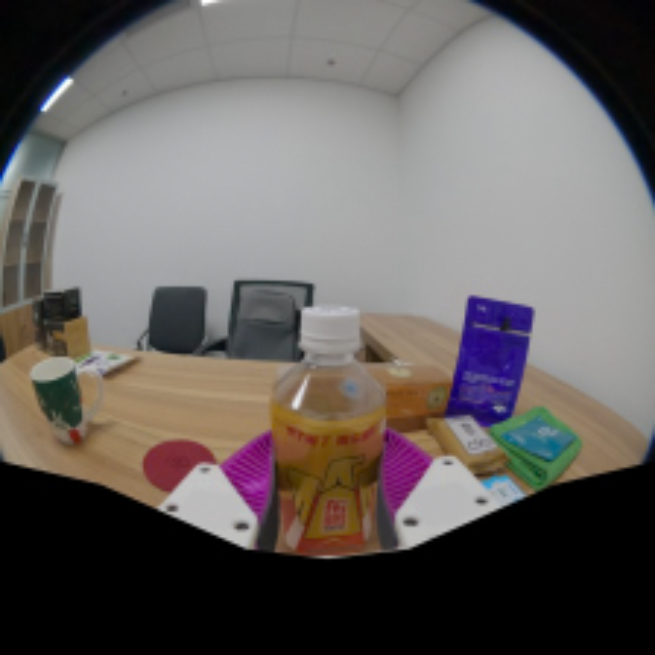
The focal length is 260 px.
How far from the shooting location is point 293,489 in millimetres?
99

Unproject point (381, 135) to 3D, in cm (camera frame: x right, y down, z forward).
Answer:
(40.4, -146.5, 152.8)

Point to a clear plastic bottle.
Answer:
[326, 425]

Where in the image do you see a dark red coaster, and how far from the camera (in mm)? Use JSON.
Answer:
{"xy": [179, 463], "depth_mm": 208}

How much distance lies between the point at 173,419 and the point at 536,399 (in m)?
0.692

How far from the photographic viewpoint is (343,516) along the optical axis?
0.100 meters

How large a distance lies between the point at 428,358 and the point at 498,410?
351 millimetres

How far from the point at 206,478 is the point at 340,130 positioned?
205.7 centimetres

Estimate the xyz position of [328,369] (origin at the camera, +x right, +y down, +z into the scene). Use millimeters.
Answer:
(0, 18, 104)

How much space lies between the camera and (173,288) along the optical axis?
4.303ft

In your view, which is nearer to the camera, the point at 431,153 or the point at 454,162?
the point at 454,162

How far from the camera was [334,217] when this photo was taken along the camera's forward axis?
63.04 inches

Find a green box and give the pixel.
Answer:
(539, 443)

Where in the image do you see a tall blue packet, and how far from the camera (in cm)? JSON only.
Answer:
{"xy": [492, 358], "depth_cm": 33.2}

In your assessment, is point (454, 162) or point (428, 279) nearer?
point (454, 162)

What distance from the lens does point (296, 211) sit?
5.085 feet

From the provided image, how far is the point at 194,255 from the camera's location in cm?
148.1

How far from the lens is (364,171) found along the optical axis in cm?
156.7

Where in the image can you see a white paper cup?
[57,396]

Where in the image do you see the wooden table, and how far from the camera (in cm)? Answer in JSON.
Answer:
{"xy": [147, 425], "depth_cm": 26.2}

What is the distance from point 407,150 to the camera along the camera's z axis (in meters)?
1.479

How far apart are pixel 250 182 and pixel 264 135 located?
404 millimetres

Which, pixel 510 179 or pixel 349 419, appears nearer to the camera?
pixel 349 419
